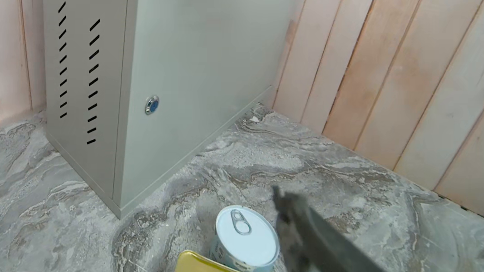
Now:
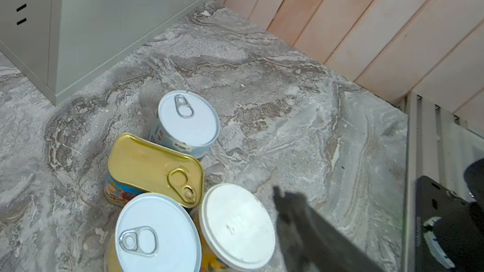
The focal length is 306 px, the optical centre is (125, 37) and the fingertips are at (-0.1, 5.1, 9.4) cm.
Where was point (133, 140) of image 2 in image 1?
[195, 258]
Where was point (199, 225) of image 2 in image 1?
out of view
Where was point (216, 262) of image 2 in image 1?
out of view
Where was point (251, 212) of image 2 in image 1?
out of view
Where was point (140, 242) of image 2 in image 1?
out of view
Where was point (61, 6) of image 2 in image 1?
[125, 133]
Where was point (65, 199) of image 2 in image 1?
out of view
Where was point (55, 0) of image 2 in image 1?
[120, 128]
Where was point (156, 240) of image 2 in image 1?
out of view
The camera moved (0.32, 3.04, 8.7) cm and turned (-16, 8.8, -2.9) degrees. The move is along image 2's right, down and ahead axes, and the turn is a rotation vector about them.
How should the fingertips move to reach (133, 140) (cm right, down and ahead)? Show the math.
Same point in image 1: (195, 258)
Lens distortion: small
Corrected for the turn = (195, 258) rotated by (16, -8.8, 2.9) degrees = (133, 146)
Parallax in y = 146 - 140 = 6 px, too small to triangulate
Estimated depth ≈ 34.1 cm
Right of the camera ≈ 1.0 cm
Down from the camera ≈ 10.8 cm
From the fingertips = (right, down, depth) - fingertips = (1.0, 10.8, 34.1) - (-0.1, 5.1, 9.4) = (1.1, 5.7, 24.7) cm
Would the fingertips close on that exact spot? no
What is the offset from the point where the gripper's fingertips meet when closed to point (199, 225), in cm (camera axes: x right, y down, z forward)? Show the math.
Same point in image 1: out of view, so can't triangulate
Estimated depth ≈ 27.7 cm
Right of the camera ≈ 6.8 cm
Down from the camera ≈ 15.9 cm
From the fingertips = (right, down, depth) - fingertips = (6.8, 15.9, 27.7) - (-0.1, 5.1, 9.4) = (6.9, 10.8, 18.3) cm
Would the fingertips close on that exact spot? no
